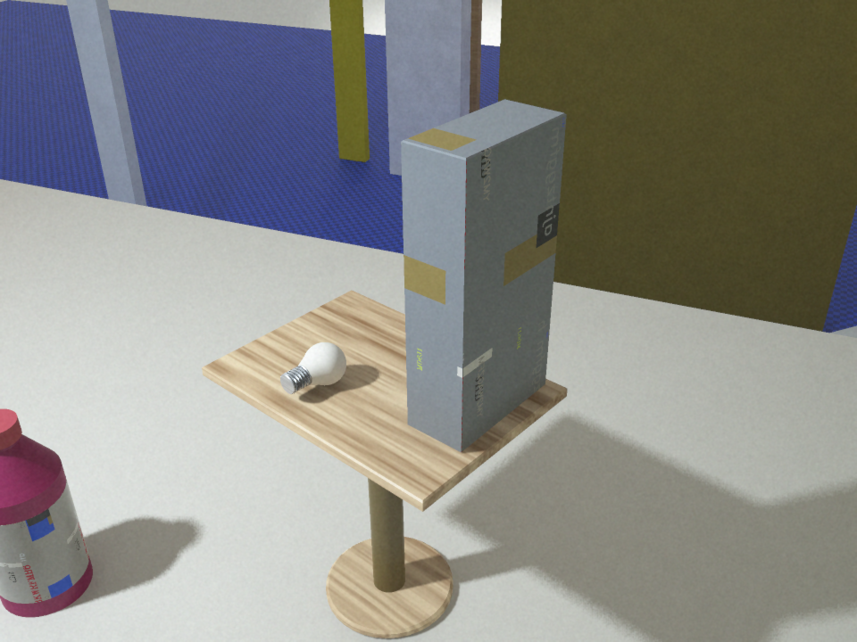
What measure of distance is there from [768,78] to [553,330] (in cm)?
133.0

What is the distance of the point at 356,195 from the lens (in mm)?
3063

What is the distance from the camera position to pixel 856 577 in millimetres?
661

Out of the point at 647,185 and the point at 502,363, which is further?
the point at 647,185

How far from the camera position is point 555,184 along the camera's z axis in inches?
18.53

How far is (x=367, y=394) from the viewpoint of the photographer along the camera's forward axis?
538mm

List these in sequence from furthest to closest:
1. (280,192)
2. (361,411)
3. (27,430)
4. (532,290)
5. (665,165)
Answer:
(280,192), (665,165), (27,430), (361,411), (532,290)

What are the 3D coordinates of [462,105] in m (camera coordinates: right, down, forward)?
(0.120, -0.751, 3.012)

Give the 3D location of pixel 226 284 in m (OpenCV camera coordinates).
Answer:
(-0.249, -0.044, 1.064)

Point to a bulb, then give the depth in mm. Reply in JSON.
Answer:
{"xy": [316, 368], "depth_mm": 529}

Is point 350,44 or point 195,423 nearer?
point 195,423

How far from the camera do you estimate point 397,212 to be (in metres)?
2.936

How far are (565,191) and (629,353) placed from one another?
1.450 meters

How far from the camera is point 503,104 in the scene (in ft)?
1.533

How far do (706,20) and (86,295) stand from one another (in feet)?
5.089

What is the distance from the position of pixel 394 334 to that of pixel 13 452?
10.58 inches

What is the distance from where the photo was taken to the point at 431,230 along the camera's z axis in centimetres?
43.2

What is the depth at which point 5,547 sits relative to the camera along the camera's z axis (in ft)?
1.957
